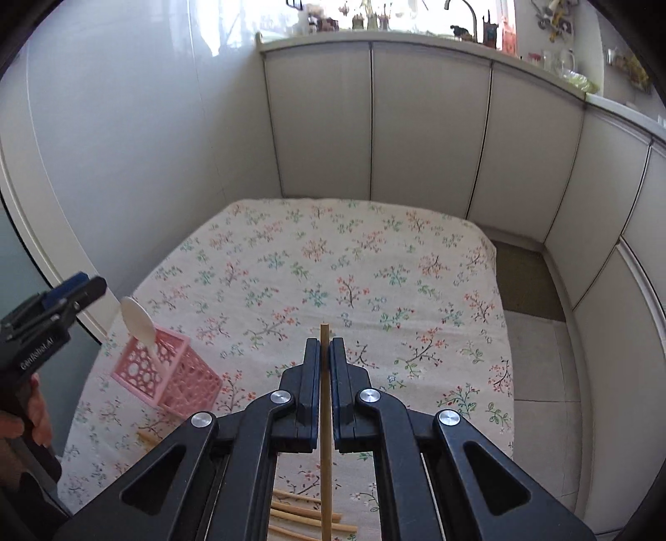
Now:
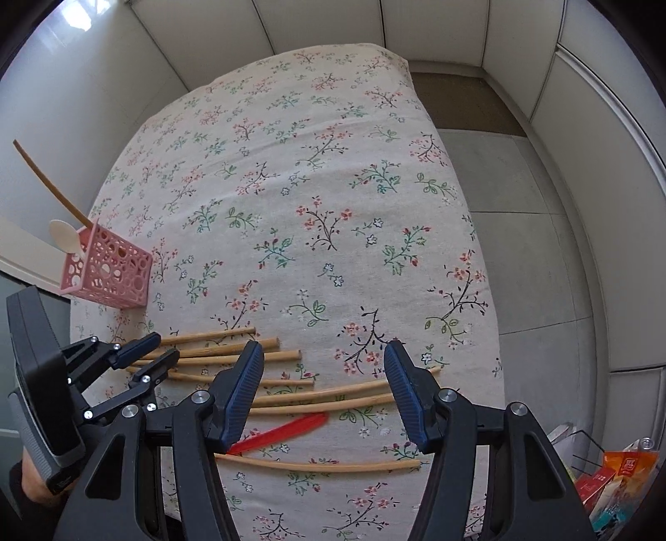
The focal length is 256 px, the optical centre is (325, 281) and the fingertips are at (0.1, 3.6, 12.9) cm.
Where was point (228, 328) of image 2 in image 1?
[295, 492]
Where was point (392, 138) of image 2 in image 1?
[478, 360]
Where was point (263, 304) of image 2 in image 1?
[336, 484]
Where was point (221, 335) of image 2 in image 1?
[285, 495]
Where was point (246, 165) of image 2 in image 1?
[345, 338]
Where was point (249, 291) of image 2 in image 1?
[326, 470]
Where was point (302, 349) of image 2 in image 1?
[359, 525]
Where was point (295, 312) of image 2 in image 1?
[363, 498]
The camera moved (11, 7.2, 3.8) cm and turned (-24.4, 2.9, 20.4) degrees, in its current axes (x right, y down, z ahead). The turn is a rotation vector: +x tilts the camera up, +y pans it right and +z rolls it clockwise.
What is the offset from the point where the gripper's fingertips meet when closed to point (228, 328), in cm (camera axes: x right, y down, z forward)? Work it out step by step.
Match in image 1: (295, 492)
Lens distortion: too large to triangulate
Estimated depth ≈ 22.8 cm
Right of the camera ≈ -9.1 cm
Down from the camera ≈ 4.5 cm
From the fingertips = (right, down, depth) − fingertips = (-9.1, 4.5, 22.8) − (0.1, 3.6, 12.9) = (-9.2, 0.9, 9.9) cm
Would the fingertips close on that exact spot? no
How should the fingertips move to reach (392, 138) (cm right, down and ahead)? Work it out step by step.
Match in image 1: (478, 360)
Lens distortion: too large to triangulate
Estimated depth ≈ 25.7 cm
Right of the camera ≈ 7.9 cm
Down from the camera ≈ -16.6 cm
From the fingertips = (right, down, depth) − fingertips = (7.9, -16.6, 25.7) − (0.1, 3.6, 12.9) = (7.8, -20.2, 12.8) cm
Would the fingertips close on that exact spot? no
